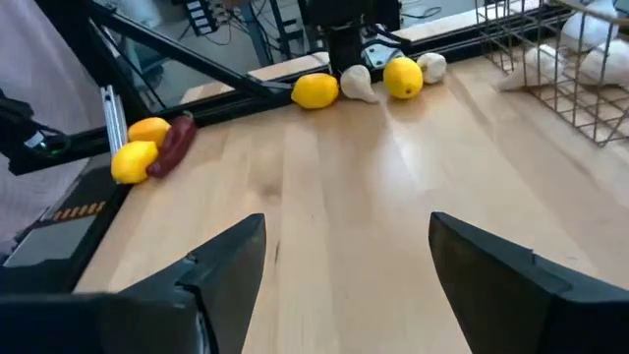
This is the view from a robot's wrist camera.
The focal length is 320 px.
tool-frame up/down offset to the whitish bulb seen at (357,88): up: 0.012 m
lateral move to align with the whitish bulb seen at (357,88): right: 0.050 m
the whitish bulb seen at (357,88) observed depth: 0.456 m
